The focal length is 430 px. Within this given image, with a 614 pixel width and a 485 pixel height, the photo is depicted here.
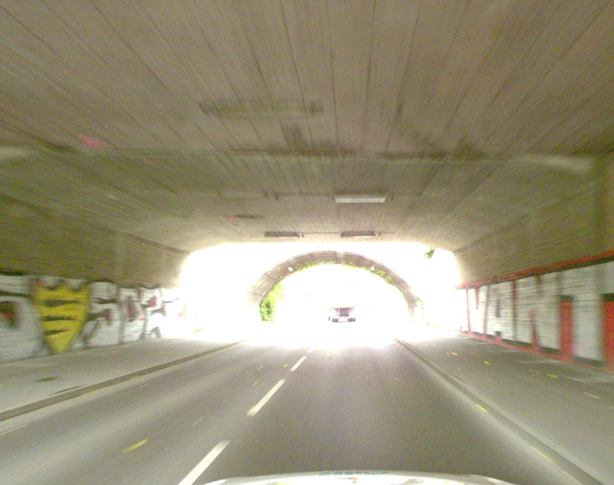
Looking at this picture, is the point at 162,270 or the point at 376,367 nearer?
the point at 376,367

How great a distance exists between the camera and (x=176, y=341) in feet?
60.3

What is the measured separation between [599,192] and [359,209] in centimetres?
748

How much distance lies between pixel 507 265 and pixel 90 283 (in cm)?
1411

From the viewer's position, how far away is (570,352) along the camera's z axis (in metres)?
10.00

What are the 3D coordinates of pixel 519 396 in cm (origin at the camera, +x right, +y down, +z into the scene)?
(336, 237, 631)

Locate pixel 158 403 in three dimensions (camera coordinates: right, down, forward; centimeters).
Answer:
(-243, 263, 713)

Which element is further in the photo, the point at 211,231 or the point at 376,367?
the point at 211,231

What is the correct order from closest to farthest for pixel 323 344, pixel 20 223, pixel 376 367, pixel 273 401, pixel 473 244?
pixel 273 401 < pixel 376 367 < pixel 20 223 < pixel 323 344 < pixel 473 244

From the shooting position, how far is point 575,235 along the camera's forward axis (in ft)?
33.5

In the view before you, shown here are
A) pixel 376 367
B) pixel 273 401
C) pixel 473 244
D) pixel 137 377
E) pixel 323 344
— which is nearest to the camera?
pixel 273 401

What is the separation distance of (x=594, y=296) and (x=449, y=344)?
23.7 ft

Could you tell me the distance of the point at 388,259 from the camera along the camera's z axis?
105 feet

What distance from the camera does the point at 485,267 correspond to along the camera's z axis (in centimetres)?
1728

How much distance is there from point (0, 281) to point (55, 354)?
2845 millimetres

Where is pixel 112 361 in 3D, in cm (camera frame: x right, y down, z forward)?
(-520, 323, 1199)

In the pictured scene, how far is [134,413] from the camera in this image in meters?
6.41

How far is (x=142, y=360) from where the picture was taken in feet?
40.4

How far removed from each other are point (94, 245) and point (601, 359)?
1514cm

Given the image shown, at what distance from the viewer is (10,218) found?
11769 mm

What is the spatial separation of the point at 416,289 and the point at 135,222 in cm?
2115

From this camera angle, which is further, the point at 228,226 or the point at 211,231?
the point at 211,231

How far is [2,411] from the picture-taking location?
21.1ft
